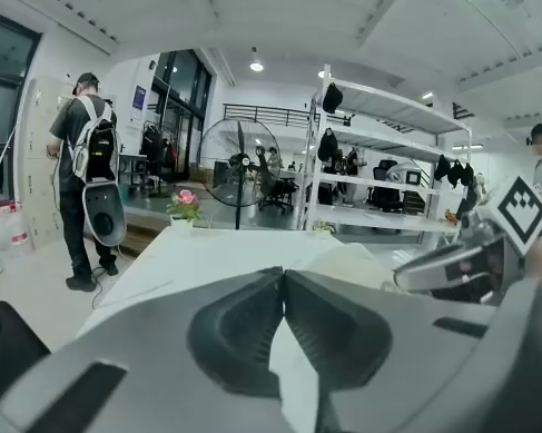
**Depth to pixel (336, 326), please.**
68 millimetres

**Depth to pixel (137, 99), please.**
2314 millimetres

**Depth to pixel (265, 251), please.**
556 millimetres

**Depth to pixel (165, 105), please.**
3435 millimetres

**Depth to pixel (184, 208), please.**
531 millimetres

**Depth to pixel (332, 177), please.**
1315 millimetres

